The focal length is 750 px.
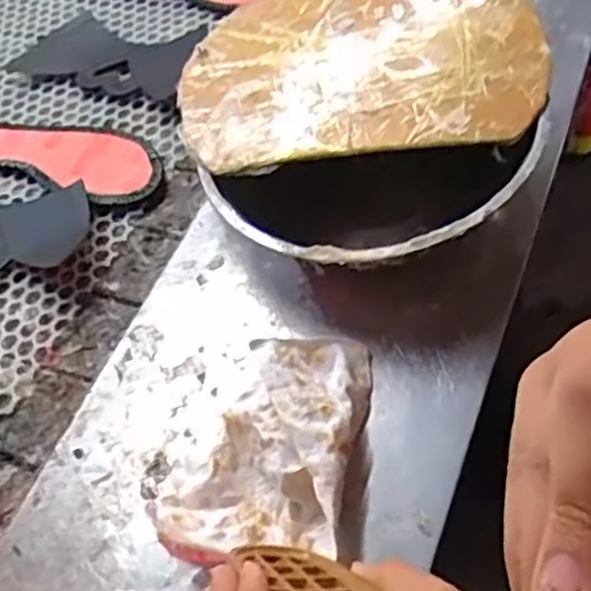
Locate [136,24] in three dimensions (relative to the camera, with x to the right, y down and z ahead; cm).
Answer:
(-15.3, -26.2, 73.4)

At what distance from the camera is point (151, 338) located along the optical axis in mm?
492

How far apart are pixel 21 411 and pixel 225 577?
0.247 m

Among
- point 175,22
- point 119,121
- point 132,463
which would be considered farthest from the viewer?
point 175,22

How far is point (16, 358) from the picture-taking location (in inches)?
20.91

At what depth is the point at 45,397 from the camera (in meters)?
0.514

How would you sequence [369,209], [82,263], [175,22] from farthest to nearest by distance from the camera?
[175,22] → [82,263] → [369,209]

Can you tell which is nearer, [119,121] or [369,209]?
[369,209]

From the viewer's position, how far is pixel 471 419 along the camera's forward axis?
1.363 ft

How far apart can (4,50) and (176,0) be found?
178 millimetres

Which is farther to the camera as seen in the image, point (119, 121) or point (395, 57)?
point (119, 121)

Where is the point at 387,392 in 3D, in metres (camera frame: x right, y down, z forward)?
(0.054, 0.057, 0.436)

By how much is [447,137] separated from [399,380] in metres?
0.150

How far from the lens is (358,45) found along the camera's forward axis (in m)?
0.510

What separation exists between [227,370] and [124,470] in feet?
0.280

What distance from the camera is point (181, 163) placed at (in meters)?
0.616

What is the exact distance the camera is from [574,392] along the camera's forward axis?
172mm

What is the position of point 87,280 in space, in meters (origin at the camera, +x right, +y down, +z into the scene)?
(-0.155, -0.011, 0.562)

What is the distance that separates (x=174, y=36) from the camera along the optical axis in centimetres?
71.8

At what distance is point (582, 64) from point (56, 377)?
0.450 m

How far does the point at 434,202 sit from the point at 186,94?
0.182 m

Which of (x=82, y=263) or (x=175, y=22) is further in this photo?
(x=175, y=22)

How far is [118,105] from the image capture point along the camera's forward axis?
670mm
